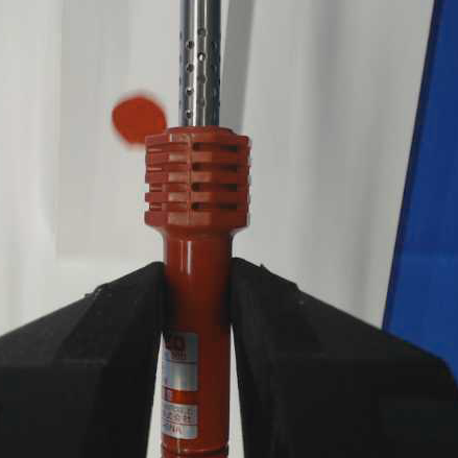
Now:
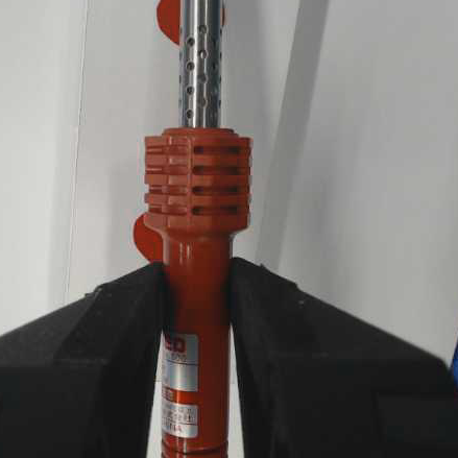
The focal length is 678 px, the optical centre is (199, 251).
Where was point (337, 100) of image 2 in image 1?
[274, 15]
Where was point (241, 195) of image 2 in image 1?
on the gripper
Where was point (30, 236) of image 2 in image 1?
[22, 140]
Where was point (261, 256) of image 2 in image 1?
hidden
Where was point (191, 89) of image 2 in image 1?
moved
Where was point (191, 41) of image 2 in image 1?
moved
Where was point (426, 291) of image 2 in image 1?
[363, 184]
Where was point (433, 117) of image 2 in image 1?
[355, 29]
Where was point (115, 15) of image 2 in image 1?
out of view
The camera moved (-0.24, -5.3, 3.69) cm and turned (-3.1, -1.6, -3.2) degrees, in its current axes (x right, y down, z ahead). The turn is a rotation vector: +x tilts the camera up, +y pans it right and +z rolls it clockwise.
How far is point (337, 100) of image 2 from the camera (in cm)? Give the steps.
In image 1: (274, 15)
Lens distortion: small
Corrected for the turn = (274, 15) rotated by (3.1, 1.6, 3.2) degrees = (309, -23)
Shift in y = -23 − 100 = -123 px
Pixels from centre = -23 − 251 = -274 px
Depth = (focal length × move down − pixels from centre × move ahead) / shift = (678 × (-5.3) − (-274) × 3.69) / (-123) = (-3593.4 − (-1011.06)) / (-123) = -2582.34 / (-123) = 21.0 cm
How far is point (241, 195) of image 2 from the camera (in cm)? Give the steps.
In image 1: it moves with the camera, so can't triangulate
Depth ≈ 15.3 cm
